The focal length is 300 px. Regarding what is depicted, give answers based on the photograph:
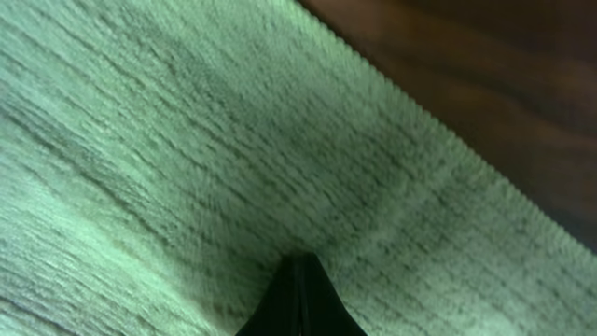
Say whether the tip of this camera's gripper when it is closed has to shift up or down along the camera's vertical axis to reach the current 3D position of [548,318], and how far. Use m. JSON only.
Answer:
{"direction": "down", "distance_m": 0.017}

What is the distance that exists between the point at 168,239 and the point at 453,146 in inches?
3.61

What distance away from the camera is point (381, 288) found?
0.096 meters

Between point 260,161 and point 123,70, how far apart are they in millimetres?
47

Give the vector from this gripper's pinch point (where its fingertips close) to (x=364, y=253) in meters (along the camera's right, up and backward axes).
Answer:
(0.021, 0.008, 0.002)

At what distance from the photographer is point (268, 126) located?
0.288 feet

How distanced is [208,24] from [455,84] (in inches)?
2.93

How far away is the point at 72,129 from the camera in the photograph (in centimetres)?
8.7

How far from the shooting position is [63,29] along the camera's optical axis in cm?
8.3

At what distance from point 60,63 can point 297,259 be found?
88 mm

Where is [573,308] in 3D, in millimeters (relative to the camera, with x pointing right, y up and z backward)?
(95, -49, -103)

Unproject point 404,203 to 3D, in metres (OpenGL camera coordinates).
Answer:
(0.033, -0.011, -0.093)

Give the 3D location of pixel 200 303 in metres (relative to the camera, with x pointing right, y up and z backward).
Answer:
(-0.030, -0.043, -0.094)

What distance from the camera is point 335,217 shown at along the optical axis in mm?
91

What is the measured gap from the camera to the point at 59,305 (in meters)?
0.096

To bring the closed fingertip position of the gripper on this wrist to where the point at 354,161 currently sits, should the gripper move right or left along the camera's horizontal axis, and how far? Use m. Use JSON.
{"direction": "right", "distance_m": 0.018}

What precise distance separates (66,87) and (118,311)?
0.231 ft

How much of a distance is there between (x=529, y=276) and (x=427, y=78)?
0.246 feet

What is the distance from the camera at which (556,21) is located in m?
0.090

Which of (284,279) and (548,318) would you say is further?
(548,318)

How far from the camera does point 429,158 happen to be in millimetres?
92

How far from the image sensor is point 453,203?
95 millimetres

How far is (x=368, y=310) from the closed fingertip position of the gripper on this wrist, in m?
0.026
